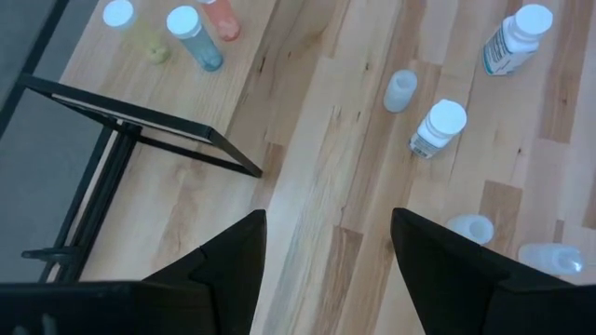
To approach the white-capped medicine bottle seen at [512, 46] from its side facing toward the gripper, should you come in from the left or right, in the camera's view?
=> left
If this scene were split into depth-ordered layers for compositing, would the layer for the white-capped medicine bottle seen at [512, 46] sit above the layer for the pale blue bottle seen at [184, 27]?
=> no
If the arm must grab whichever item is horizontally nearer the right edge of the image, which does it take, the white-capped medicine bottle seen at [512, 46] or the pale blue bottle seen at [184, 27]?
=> the white-capped medicine bottle
